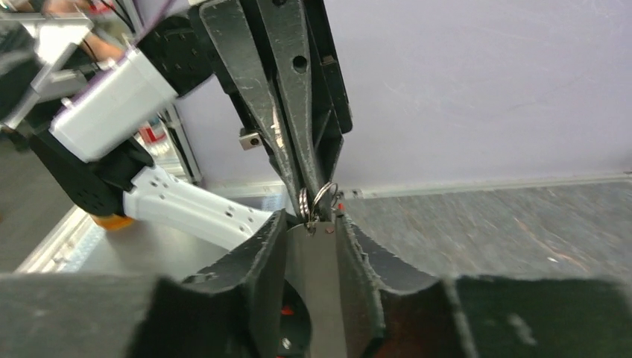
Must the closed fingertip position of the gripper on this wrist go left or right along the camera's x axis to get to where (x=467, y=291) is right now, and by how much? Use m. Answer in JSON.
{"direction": "right", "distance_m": 0.017}

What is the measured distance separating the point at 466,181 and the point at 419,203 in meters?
0.159

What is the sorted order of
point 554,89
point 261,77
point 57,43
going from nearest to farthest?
point 261,77, point 57,43, point 554,89

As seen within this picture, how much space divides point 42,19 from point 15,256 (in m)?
1.936

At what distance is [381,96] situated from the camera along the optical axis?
63.9 cm

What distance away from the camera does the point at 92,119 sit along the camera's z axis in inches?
13.00

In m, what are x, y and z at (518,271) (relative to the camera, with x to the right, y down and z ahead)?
(0.327, 0.147, 0.512)

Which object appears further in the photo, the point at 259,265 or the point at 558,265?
the point at 558,265

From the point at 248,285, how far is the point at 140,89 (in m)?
0.294

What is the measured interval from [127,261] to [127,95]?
1.395ft

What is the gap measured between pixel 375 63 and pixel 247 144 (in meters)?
0.447

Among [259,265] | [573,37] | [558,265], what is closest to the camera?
[259,265]

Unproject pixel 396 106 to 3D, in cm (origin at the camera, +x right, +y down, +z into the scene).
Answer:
(16.7, -14.9, 65.1)

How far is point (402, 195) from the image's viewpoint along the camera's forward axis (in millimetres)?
686

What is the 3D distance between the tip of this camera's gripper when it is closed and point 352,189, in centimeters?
61.7

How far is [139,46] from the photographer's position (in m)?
0.270

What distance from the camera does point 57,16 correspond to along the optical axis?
0.432 meters

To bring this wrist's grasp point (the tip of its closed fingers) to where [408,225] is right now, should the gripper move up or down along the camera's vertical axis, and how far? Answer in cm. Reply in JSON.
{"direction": "down", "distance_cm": 7.0}

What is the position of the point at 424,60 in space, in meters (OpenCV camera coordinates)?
(0.204, -0.222, 0.594)

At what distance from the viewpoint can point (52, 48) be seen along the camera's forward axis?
1.345 feet

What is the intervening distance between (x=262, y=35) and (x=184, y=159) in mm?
613

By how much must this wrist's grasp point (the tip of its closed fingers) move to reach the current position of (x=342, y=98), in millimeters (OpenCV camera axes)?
(19, -69, 55)

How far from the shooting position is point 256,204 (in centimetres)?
70.7

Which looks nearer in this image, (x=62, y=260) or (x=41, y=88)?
(x=41, y=88)

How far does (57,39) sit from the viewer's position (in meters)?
0.417

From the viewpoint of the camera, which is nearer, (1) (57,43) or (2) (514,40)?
(1) (57,43)

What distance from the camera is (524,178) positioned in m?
0.701
